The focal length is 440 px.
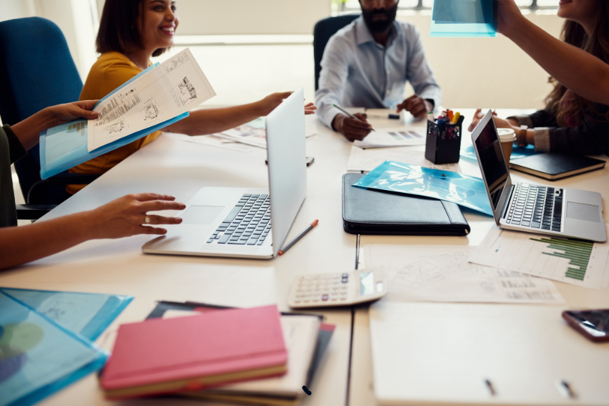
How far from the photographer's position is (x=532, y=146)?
148 centimetres

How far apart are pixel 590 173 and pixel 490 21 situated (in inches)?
21.1

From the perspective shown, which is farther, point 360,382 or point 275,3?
point 275,3

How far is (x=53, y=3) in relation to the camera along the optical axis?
3510 millimetres

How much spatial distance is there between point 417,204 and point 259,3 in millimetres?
3163

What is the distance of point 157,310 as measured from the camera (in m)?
0.70

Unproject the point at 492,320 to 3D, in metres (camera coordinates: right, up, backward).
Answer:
(0.28, -0.18, -0.66)

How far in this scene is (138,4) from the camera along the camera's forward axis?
1.62 metres

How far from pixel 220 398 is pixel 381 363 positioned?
21 cm

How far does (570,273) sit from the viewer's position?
0.78 metres

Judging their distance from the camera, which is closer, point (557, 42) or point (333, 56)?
point (557, 42)

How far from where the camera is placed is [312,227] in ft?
3.17

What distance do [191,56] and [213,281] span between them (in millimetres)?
675

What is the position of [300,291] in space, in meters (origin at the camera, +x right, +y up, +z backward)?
(-0.01, -0.15, -0.72)

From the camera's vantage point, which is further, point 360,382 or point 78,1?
point 78,1

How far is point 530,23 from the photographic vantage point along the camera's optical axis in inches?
49.0

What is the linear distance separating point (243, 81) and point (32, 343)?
3865 mm

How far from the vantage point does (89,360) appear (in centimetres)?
58

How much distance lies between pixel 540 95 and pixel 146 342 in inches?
161

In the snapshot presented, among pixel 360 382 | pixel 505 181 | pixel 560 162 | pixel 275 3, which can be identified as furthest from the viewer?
pixel 275 3

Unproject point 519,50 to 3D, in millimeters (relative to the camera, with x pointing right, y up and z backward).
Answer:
(1793, 1273, -3656)

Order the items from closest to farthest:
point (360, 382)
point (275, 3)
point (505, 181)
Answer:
point (360, 382) < point (505, 181) < point (275, 3)

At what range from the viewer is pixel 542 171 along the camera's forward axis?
125 cm
